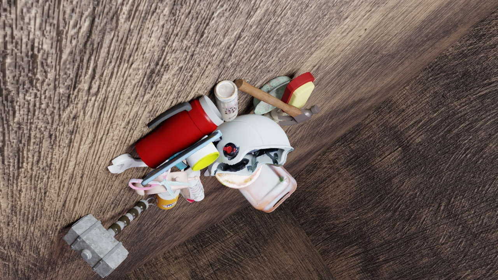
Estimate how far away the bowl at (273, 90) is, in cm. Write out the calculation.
Opposite edges: (283, 75), (257, 114)
Physical size across the line of sight: about 13.6 cm
Apparent size = sqrt((283 - 257)^2 + (114 - 75)^2) = 47 px
Focal length: about 360 px
Depth = focal length * physical size / apparent size = 360 * 13.6 / 47 = 104.2 cm
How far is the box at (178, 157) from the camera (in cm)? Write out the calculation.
Opposite edges: (141, 182), (221, 133)
Physical size across the line of sight: about 22.0 cm
Apparent size = sqrt((221 - 141)^2 + (182 - 133)^2) = 94 px
Depth = focal length * physical size / apparent size = 360 * 22.0 / 94 = 84.3 cm
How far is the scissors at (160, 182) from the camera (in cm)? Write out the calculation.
Opposite edges: (128, 182), (190, 184)
Physical size across the line of sight: about 17.0 cm
Apparent size = sqrt((190 - 128)^2 + (184 - 182)^2) = 62 px
Depth = focal length * physical size / apparent size = 360 * 17.0 / 62 = 98.7 cm
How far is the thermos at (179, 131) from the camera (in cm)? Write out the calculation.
Opposite edges: (137, 154), (214, 105)
Physical size across the line of sight: about 21.1 cm
Apparent size = sqrt((214 - 137)^2 + (154 - 105)^2) = 91 px
Depth = focal length * physical size / apparent size = 360 * 21.1 / 91 = 83.5 cm
